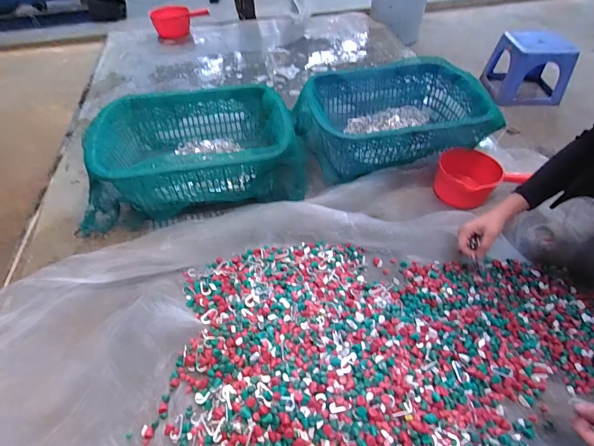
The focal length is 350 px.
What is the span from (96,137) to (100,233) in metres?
0.229

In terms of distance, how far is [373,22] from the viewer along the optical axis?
178.9 centimetres

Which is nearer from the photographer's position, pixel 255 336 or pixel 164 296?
pixel 255 336

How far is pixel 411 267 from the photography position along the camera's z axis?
2.463 ft

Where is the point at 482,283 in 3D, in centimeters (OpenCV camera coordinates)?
(38.2, 12.5, 71.4)

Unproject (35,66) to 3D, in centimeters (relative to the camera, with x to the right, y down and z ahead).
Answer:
(-143.6, -85.5, 191.8)

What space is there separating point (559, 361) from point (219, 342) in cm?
60.5

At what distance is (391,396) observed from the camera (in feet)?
1.769

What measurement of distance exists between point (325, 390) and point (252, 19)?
6.662 ft

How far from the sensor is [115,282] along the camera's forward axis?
2.358 feet

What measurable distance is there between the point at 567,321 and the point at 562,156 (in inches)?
12.18

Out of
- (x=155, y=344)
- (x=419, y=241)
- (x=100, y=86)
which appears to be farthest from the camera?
(x=100, y=86)

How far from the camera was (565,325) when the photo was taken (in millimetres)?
640

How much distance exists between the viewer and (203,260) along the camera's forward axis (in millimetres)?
772

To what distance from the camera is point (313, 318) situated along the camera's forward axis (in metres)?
0.641

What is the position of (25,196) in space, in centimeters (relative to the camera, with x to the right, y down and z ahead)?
(-87.7, -8.4, 112.9)

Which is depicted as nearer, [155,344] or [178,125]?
[155,344]

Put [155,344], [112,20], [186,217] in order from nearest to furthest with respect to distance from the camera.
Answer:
[155,344], [186,217], [112,20]

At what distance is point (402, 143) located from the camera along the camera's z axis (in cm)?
88.9

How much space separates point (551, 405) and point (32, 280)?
0.956 metres

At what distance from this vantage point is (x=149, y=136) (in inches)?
40.02

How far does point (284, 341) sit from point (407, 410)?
0.222 meters

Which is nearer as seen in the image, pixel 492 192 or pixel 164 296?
pixel 164 296
